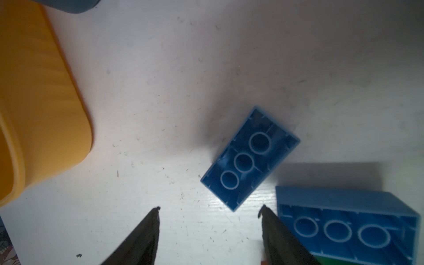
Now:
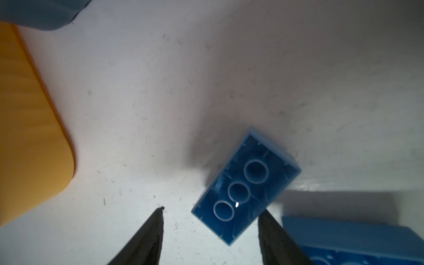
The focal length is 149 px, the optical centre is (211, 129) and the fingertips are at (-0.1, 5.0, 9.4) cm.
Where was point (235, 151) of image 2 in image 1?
[241, 124]
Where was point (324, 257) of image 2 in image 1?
[312, 218]
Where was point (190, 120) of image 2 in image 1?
[199, 96]
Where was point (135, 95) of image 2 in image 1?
[150, 73]
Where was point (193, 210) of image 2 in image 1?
[202, 179]
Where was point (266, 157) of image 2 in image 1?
[269, 129]
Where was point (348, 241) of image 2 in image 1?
[334, 203]
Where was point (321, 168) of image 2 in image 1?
[317, 140]
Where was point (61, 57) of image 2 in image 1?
[84, 39]
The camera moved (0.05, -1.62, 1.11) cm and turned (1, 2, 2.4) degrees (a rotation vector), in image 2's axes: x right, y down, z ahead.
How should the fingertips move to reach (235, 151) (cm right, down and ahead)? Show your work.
Same point in image 1: (241, 124)
Lens distortion: small
Corrected for the turn = (241, 124) rotated by (-1, -2, -2.4) degrees = (235, 125)
Parallax in y = 125 − 151 = -26 px
Pixels from centre = 125 − 129 = -4 px
Depth = (focal length × move down − pixels from centre × move ahead) / parallax = (149 × (-1.62) − (-4) × 1.11) / (-26) = (-241.38 − (-4.44)) / (-26) = -236.94 / (-26) = 9.1 cm
Right of the camera = (x − centre x) × depth / focal length = (235 − 211) × 9.1 / 149 = 1.5 cm
Down from the camera = (y − centre y) × depth / focal length = (151 − 129) × 9.1 / 149 = 1.3 cm
Offset = (right, down, depth) − fingertips = (1.5, 1.3, 9.1) − (-0.1, 5.0, 9.4) = (1.6, -3.7, -0.3) cm
Between the fingers? no
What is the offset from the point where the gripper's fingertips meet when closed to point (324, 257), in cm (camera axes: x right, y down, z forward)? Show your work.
Same point in image 1: (312, 218)
Lens distortion: small
Corrected for the turn = (312, 218) rotated by (-1, -2, -2.4) degrees = (309, 215)
Parallax in y = 215 − 257 = -42 px
Pixels from centre = 215 − 129 = 86 px
Depth = (focal length × move down − pixels from centre × move ahead) / parallax = (149 × (-1.62) − 86 × 1.11) / (-42) = (-241.38 − 95.46) / (-42) = -336.84 / (-42) = 8.0 cm
Right of the camera ≈ 6.1 cm
Down from the camera ≈ 6.4 cm
Offset = (right, down, depth) − fingertips = (6.1, 6.4, 8.0) − (-0.1, 5.0, 9.4) = (6.2, 1.4, -1.4) cm
Between the fingers? no
